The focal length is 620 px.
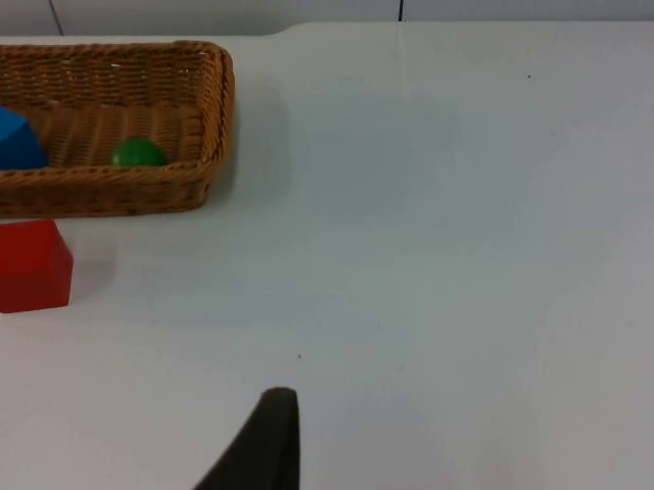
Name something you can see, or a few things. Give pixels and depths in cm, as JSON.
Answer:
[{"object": "red cube", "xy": [33, 265], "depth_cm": 43.9}, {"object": "basket", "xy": [103, 188], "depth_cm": 48.7}]

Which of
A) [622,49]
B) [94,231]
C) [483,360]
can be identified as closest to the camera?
[483,360]

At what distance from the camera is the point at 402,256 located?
1.684 ft

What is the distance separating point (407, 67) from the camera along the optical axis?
0.677 meters

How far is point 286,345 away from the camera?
459 millimetres

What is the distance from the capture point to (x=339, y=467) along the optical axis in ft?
1.326

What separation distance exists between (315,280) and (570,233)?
8.75 inches

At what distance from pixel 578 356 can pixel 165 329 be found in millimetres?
305

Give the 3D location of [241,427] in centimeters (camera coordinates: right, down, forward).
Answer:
(-5.6, 11.0, 41.9)

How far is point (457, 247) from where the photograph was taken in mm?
520

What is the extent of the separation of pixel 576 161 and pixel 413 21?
278mm

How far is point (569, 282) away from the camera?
0.499m

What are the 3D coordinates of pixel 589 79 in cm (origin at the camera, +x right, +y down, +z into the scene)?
(28.0, -19.6, 66.9)

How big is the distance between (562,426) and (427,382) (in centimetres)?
9.3

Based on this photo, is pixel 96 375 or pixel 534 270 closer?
pixel 96 375

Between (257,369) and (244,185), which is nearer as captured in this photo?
(257,369)

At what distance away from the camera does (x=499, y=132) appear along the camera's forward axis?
613 mm

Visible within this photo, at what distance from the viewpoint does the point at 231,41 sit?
703 mm
